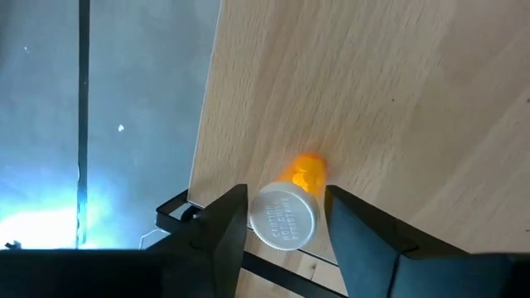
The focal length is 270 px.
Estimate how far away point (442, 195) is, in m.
0.14
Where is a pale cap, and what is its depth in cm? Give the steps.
Location: (284, 217)
Opposite edges: (253, 200), (315, 231)
Apparent size = √((315 − 253)² + (231 − 200)²) = 69 px
True size ≈ 2.6 cm
Depth = focal length × true size ÷ apparent size = 270 × 2.6 ÷ 69 = 10.2 cm
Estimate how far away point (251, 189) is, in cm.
17.1
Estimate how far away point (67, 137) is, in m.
1.08
